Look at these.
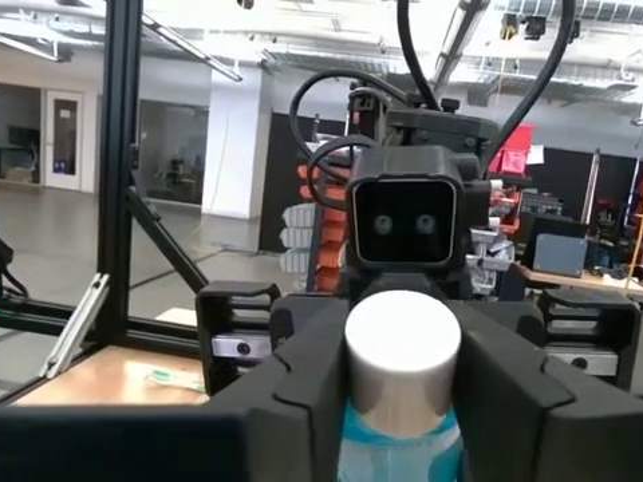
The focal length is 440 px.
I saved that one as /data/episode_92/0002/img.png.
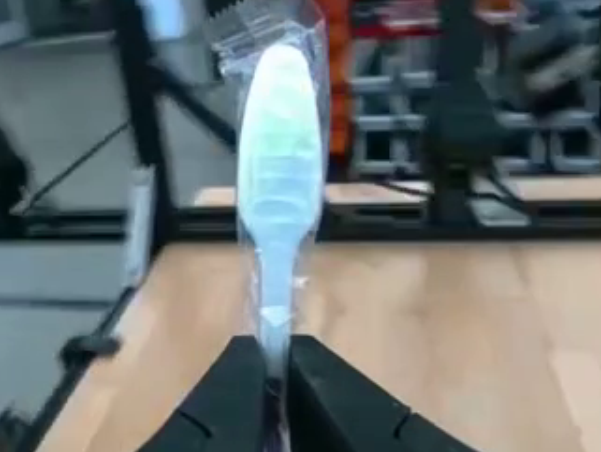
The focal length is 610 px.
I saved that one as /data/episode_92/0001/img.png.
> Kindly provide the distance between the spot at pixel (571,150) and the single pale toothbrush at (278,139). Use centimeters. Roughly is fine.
about 244 cm
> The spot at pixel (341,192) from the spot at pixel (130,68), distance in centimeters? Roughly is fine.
about 34 cm
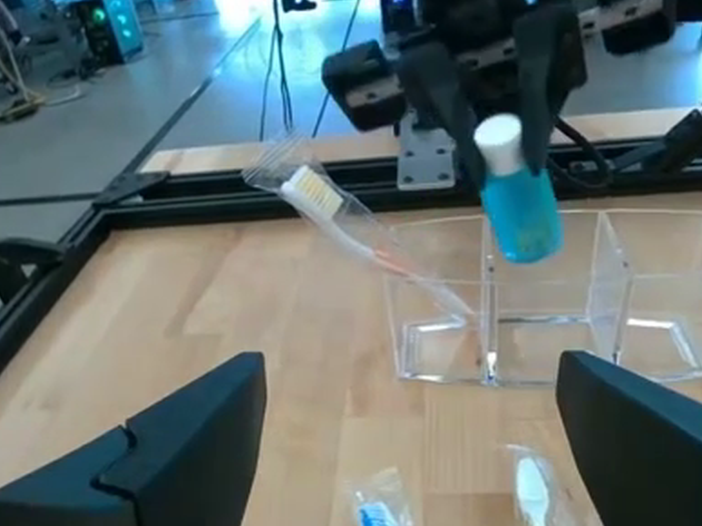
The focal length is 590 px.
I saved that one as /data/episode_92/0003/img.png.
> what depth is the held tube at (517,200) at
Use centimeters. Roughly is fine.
about 29 cm
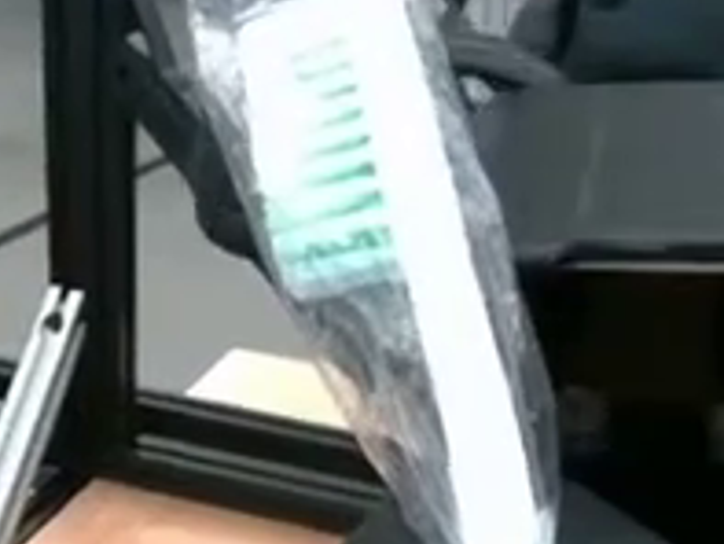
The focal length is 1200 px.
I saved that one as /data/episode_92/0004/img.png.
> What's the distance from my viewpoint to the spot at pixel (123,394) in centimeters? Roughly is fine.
about 63 cm
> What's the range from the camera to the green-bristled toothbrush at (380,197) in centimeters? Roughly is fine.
about 10 cm
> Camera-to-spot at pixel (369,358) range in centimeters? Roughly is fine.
about 10 cm
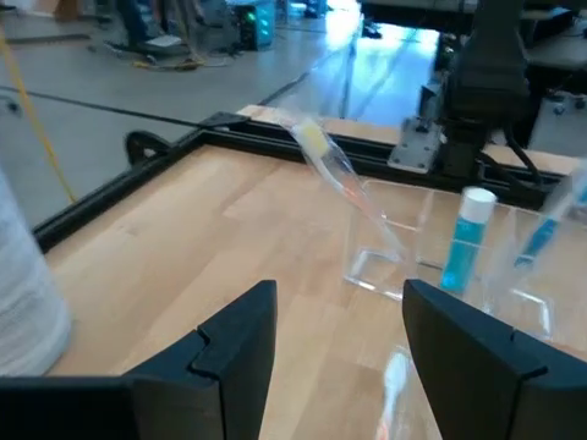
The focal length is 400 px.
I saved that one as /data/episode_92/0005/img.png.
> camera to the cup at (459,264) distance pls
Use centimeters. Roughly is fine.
about 33 cm
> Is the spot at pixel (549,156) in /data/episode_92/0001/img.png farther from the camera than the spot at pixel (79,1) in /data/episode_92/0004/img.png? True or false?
true
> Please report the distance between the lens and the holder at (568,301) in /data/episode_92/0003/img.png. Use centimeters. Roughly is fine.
about 39 cm
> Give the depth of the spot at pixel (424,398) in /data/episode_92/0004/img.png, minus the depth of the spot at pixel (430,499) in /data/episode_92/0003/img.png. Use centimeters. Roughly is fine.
-20 cm
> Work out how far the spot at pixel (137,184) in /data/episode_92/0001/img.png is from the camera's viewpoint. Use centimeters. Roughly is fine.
about 75 cm
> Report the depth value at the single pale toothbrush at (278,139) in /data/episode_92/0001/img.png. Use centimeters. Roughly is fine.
about 11 cm
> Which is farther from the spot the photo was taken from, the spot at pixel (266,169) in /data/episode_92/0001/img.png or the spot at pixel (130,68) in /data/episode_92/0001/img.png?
the spot at pixel (130,68) in /data/episode_92/0001/img.png
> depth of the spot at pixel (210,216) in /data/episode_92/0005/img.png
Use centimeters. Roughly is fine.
about 45 cm
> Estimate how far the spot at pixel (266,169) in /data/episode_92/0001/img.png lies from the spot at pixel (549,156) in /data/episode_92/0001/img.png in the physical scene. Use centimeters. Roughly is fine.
about 242 cm
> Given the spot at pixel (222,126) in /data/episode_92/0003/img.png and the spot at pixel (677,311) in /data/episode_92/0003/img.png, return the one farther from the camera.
the spot at pixel (222,126) in /data/episode_92/0003/img.png
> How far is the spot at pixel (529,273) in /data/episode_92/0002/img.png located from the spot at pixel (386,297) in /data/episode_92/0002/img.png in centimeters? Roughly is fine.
about 216 cm
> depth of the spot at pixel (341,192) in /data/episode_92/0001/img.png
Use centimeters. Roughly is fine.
about 87 cm
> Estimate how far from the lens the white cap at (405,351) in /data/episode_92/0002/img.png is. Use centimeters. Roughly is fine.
about 8 cm
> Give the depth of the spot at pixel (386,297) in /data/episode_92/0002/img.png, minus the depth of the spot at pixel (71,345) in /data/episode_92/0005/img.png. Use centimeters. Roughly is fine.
-21 cm
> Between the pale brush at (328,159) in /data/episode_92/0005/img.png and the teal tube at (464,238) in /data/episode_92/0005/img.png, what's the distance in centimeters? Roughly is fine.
about 13 cm
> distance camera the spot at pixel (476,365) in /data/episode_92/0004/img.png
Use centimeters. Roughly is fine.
about 9 cm
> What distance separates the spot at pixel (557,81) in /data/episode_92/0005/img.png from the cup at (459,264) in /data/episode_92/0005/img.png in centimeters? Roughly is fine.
about 71 cm
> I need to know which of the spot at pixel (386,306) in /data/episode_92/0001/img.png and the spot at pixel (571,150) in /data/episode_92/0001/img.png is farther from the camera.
the spot at pixel (571,150) in /data/episode_92/0001/img.png
